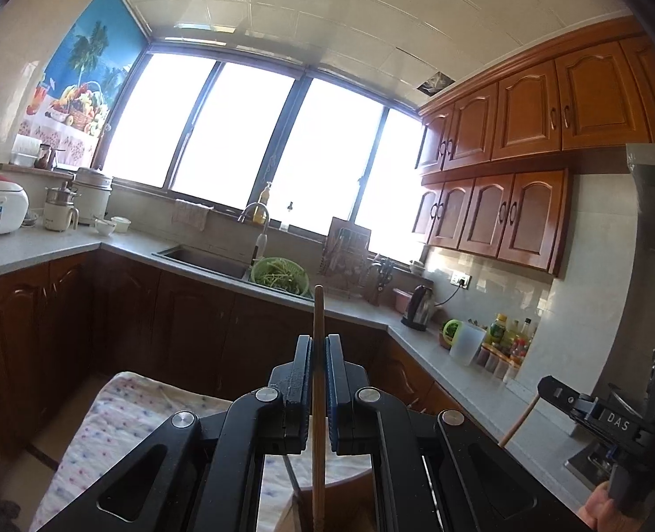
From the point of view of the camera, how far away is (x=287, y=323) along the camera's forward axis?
116.2 centimetres

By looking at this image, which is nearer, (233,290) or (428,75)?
(233,290)

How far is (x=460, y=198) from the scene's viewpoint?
4.509 feet

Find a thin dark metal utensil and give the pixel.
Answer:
(292, 474)

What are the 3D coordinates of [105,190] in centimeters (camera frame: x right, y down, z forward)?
(-122.4, -43.1, 110.7)

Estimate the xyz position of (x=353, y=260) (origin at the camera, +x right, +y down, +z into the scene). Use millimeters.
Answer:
(151, -29, 1564)

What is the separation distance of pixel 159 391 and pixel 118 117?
208.9 cm

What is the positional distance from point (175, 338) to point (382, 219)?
1551mm

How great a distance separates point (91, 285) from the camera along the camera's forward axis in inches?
36.07

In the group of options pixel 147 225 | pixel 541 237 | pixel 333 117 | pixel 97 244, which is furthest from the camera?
pixel 333 117

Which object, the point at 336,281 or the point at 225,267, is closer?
the point at 225,267

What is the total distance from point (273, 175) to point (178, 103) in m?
0.945

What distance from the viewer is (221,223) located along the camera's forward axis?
60.53 inches

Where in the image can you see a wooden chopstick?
(318, 425)

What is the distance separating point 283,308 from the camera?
45.12 inches

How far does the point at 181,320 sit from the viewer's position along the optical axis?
3.463ft

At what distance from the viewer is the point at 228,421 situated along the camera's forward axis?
2.28 inches

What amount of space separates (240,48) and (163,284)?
1.793 m

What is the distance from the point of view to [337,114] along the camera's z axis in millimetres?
1780
